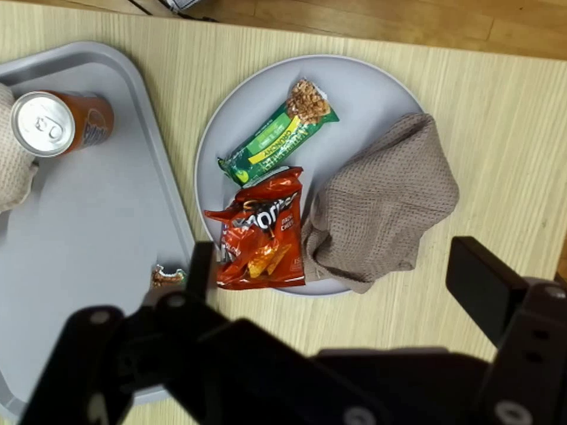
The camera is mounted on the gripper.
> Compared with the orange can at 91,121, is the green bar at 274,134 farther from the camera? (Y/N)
Y
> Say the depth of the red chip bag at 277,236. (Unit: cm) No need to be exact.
approx. 44cm
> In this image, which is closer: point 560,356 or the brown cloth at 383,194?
point 560,356
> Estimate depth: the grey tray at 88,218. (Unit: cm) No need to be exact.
approx. 47cm
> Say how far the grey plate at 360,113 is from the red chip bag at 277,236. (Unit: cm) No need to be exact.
approx. 16cm
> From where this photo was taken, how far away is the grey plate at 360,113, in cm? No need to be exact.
approx. 46cm
